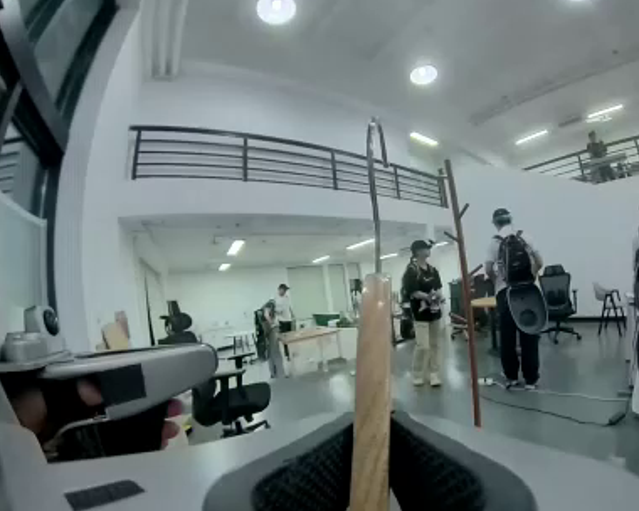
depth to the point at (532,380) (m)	1.70
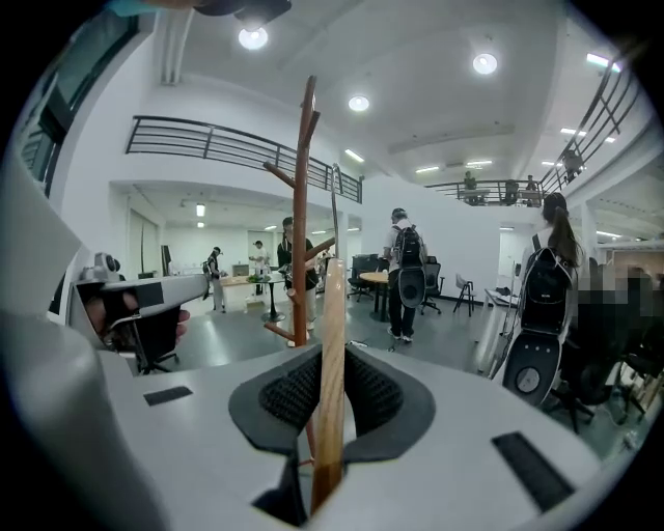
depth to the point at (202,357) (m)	1.39
